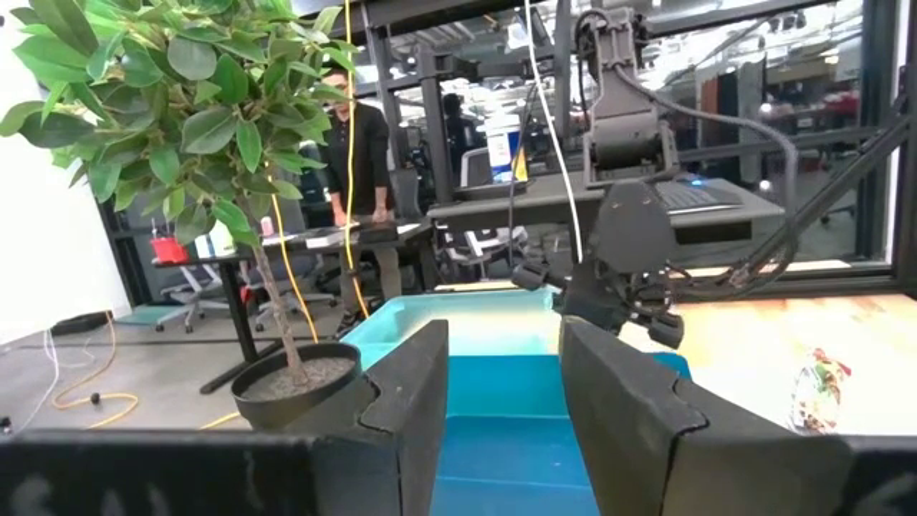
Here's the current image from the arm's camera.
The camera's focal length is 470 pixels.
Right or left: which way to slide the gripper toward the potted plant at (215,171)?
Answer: With the gripper as reference, the potted plant at (215,171) sits to the left.
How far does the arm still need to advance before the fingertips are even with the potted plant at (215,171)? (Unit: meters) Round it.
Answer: For the fingertips to be even with the potted plant at (215,171), the arm must advance 0.23m.
